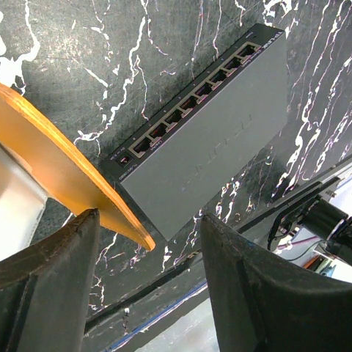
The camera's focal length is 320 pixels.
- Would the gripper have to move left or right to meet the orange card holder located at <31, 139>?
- From what I can see, left.
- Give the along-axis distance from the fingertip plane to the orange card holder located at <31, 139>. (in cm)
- 0.8 cm in the pointing direction.
